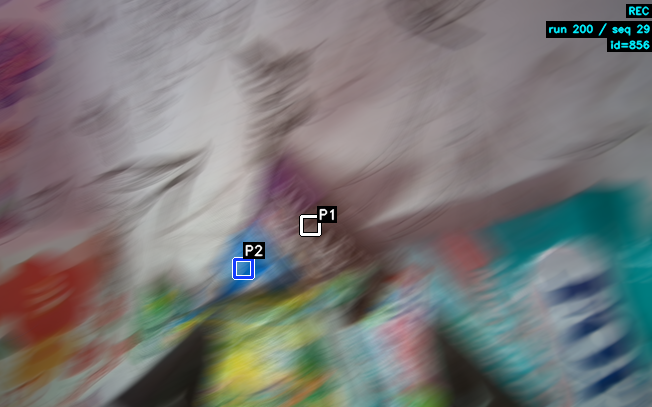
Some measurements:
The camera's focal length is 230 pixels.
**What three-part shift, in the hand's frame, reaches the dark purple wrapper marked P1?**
left: 0.004 m, up: 0.010 m, forward: 0.058 m

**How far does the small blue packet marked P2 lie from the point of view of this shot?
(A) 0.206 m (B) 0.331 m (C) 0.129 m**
(A) 0.206 m

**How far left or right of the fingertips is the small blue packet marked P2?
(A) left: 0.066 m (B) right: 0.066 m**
(A) left: 0.066 m

